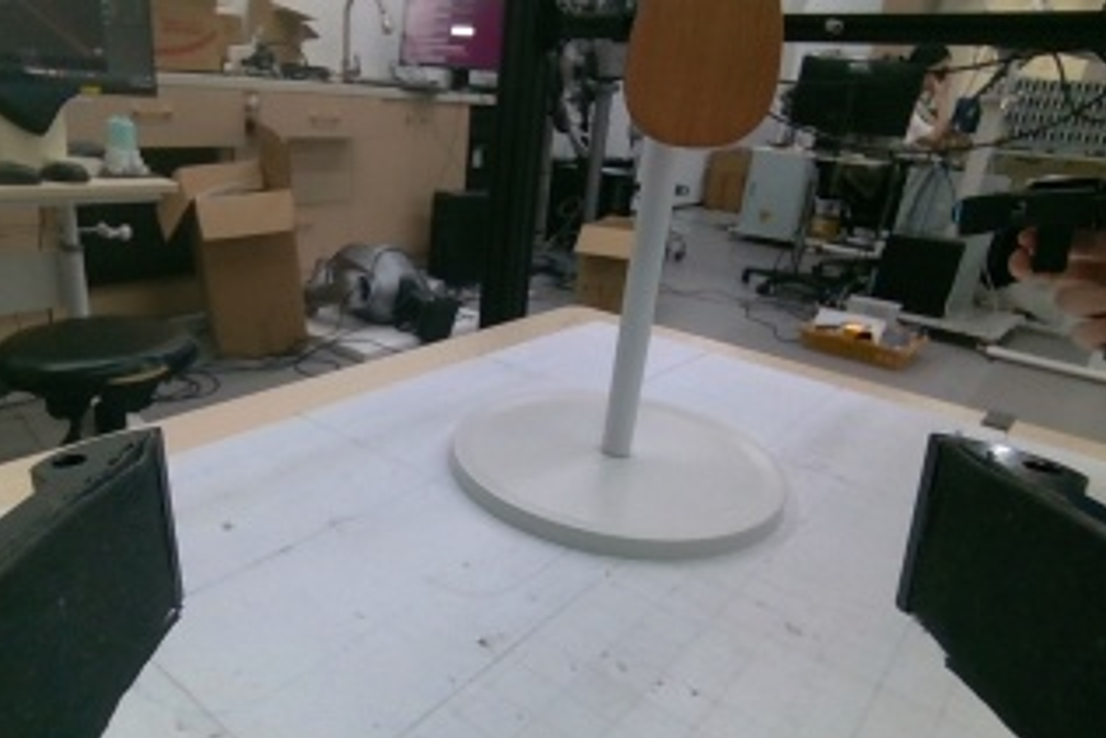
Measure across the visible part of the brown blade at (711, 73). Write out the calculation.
Real span ~ 7.1 cm
Edge pixels: (628, 73), (778, 73)
Span in the image = 778 - 628 = 150 px
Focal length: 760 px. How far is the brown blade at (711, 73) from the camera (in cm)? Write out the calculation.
Depth = focal length * real span / span in the image = 760 * 7.1 / 150 = 36.0 cm
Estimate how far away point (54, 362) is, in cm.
114.2
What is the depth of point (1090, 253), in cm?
44.8
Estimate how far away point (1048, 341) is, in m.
3.301
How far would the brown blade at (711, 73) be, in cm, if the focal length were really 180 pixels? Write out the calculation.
Depth = focal length * real span / span in the image = 180 * 7.1 / 150 = 8.5 cm
